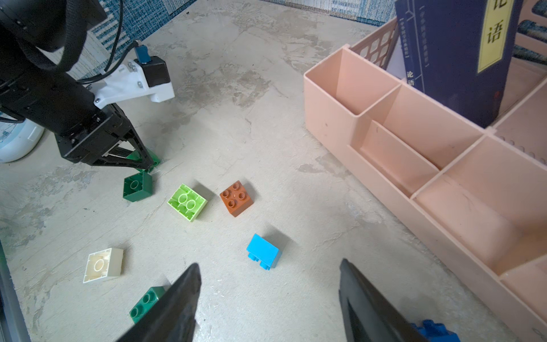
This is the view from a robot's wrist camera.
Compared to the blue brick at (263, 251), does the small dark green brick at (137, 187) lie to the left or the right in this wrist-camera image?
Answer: left
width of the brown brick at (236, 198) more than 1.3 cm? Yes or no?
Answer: yes
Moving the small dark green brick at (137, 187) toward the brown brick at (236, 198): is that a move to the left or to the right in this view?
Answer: right
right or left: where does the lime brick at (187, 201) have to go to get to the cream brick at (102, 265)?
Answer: left
